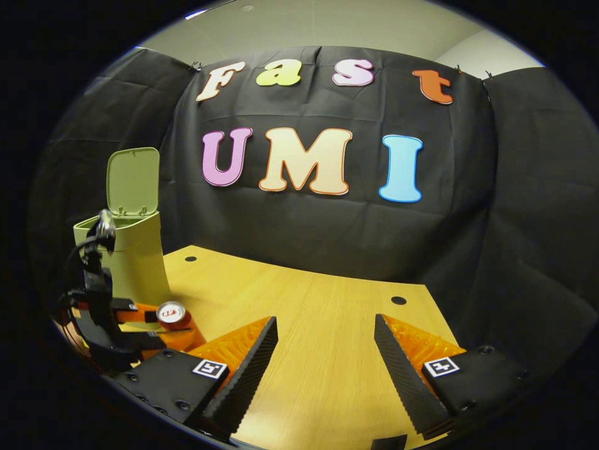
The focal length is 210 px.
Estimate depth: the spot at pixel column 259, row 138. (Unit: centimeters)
That's 78.3 centimeters.
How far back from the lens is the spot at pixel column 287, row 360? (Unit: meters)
It's about 0.315 meters away.
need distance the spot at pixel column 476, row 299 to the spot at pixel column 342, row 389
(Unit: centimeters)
About 77.6 centimeters apart.
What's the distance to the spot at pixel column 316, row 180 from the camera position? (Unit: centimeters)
74.0 centimeters or so.
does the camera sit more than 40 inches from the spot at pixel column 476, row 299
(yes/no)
No.
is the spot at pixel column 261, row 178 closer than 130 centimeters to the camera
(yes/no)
Yes.
